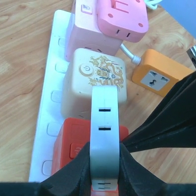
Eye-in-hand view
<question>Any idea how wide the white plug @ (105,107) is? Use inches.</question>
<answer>The span of the white plug @ (105,107) from edge to edge is 0.6 inches.</answer>
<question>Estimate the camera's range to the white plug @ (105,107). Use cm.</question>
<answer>The distance between the lens and the white plug @ (105,107) is 12.8 centimeters.</answer>
